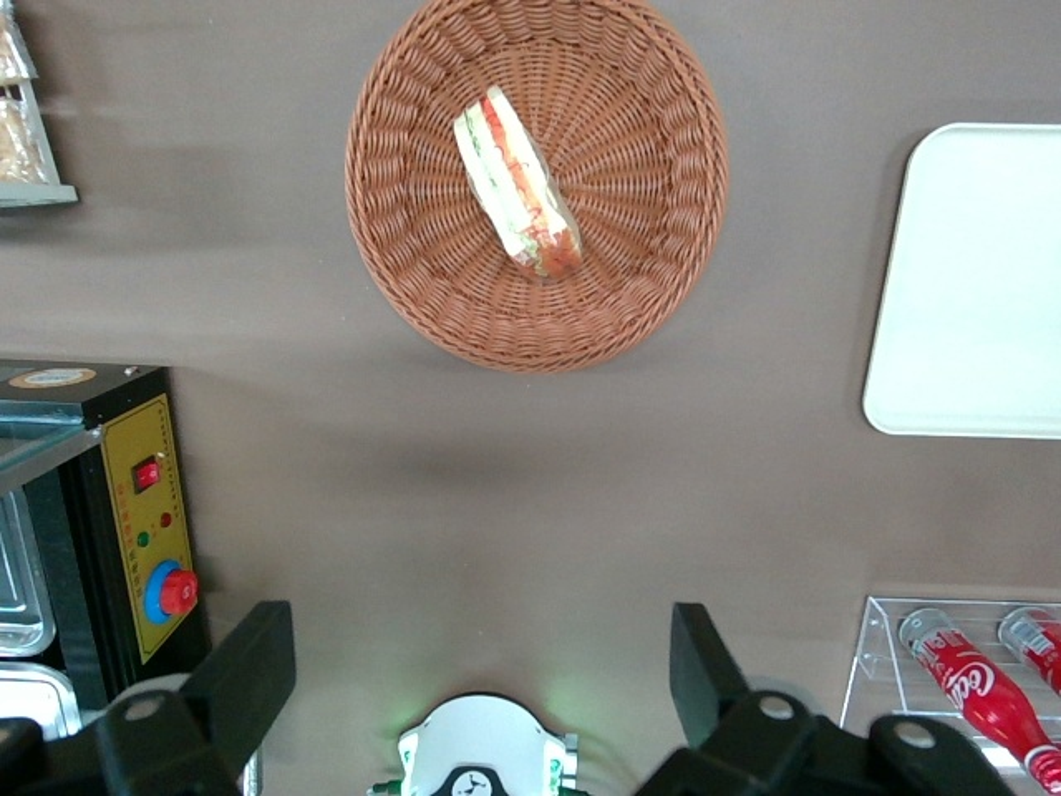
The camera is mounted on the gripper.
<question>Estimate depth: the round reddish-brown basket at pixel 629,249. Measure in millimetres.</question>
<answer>549 millimetres</answer>
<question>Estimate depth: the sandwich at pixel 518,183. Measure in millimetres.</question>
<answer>452 millimetres</answer>
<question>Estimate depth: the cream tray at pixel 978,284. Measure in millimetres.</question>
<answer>559 millimetres</answer>
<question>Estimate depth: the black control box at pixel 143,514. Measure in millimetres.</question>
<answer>570 millimetres</answer>
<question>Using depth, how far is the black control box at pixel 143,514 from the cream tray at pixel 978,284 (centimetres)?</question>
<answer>76.6 centimetres</answer>
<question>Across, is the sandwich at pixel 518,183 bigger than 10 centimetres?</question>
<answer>No</answer>
